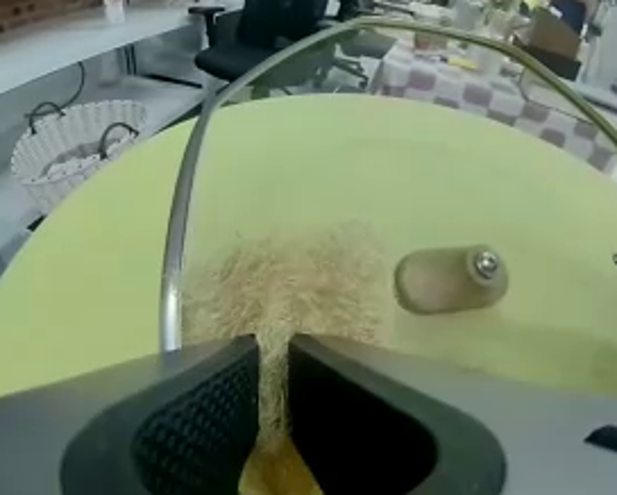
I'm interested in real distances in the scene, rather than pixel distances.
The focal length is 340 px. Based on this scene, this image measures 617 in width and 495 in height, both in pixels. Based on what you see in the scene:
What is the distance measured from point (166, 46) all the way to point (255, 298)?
94.96 inches

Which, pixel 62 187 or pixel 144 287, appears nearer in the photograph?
pixel 144 287

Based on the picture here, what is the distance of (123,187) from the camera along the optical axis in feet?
0.740

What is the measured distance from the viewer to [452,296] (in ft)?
0.601

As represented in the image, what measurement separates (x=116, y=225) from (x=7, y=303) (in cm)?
8.2

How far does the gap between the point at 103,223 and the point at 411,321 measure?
19.8 cm

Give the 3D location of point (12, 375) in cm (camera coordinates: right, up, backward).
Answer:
(-14.0, -7.1, -13.3)

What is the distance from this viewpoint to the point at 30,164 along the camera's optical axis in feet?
2.537

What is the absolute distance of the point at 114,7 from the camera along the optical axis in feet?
2.980

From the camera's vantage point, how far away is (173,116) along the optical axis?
1.409 m

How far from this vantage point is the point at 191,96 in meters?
1.525

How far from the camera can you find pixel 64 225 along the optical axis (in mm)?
193

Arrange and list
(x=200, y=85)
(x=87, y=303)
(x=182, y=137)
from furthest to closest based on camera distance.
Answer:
(x=200, y=85) → (x=182, y=137) → (x=87, y=303)

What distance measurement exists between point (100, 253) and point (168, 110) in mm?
1478

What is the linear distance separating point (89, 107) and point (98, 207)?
0.983 m

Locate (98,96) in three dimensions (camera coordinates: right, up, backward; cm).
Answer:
(-106.3, 73.0, -141.3)

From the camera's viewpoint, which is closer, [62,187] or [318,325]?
[318,325]

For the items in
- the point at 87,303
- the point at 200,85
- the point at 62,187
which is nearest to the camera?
the point at 87,303

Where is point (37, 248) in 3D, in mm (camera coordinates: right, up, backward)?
(-168, -8, -179)

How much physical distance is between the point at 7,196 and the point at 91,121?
38.2cm

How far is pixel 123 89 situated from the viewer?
1499 mm

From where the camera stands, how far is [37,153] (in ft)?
2.648

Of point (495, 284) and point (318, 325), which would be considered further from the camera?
point (495, 284)
